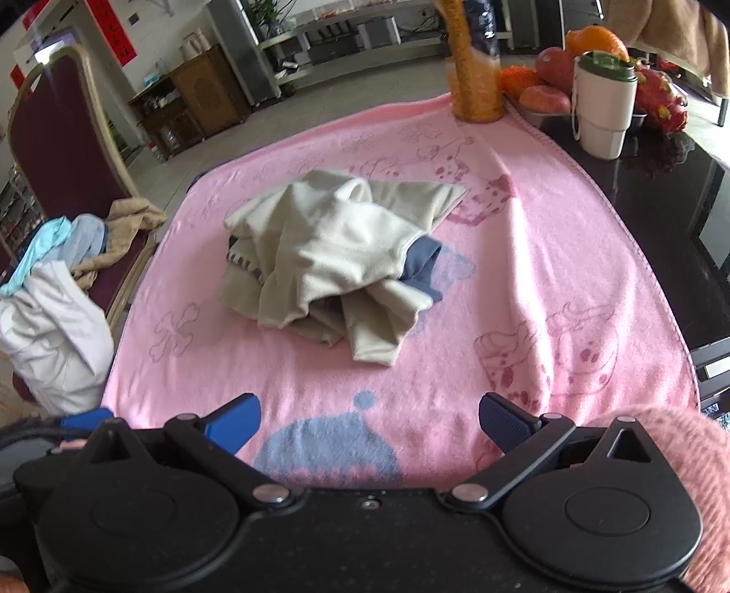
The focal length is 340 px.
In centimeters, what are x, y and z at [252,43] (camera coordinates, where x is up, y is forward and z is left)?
(172.1, 154.1, 75.0)

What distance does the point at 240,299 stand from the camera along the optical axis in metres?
0.337

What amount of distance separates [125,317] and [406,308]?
1.507 feet

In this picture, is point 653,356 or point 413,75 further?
point 413,75

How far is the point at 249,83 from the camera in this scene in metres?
1.785

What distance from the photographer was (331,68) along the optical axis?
5.943ft

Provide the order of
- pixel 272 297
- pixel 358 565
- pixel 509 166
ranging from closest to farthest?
pixel 358 565 < pixel 272 297 < pixel 509 166

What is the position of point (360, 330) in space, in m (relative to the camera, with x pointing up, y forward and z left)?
(-0.013, 0.279, 0.009)

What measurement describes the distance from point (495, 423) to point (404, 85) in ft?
6.432

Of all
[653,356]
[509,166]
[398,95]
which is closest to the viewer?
[653,356]

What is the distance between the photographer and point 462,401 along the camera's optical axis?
24.4 cm

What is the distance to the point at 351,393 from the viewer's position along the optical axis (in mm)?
273

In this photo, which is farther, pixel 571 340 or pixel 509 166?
pixel 509 166

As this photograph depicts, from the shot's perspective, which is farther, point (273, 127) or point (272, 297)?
point (273, 127)

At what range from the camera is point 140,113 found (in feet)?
5.602

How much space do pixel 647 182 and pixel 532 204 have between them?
0.620 feet

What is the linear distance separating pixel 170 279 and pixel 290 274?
292mm

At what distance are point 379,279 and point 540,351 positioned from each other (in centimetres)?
13.8

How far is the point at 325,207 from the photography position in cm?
28.3

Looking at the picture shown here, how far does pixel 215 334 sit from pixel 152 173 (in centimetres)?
248.5

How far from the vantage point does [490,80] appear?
39.6 centimetres

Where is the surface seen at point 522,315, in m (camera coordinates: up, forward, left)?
(0.000, 0.259, -0.123)

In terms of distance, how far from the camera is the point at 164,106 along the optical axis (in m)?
1.697
